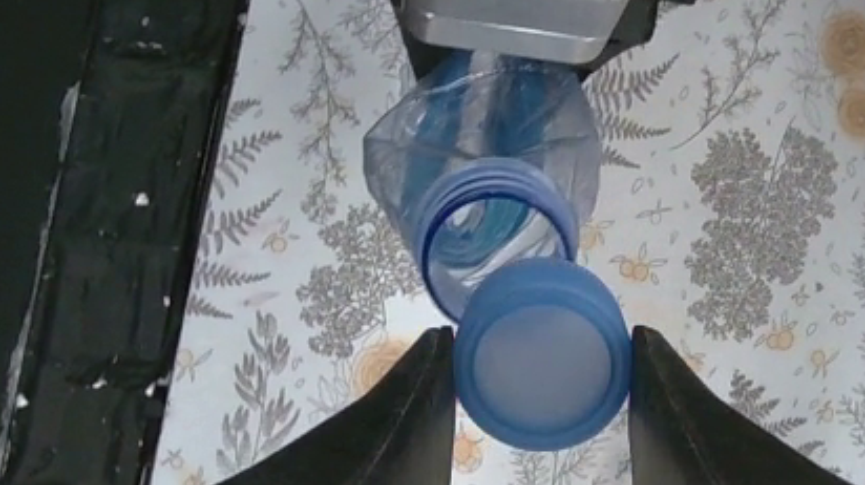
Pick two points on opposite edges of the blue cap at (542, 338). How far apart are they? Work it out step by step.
Actual span ≈ 3.3 cm
Edge pixels: (542, 259), (542, 450)
Apparent span = 450 - 259 = 191 px
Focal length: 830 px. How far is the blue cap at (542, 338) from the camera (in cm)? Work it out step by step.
Depth = focal length · actual span / apparent span = 830 · 3.3 / 191 = 14.3 cm
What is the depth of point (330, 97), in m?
0.43
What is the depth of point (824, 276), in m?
0.48
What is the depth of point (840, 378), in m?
0.48
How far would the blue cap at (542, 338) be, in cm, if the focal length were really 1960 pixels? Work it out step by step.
Depth = focal length · actual span / apparent span = 1960 · 3.3 / 191 = 33.9 cm
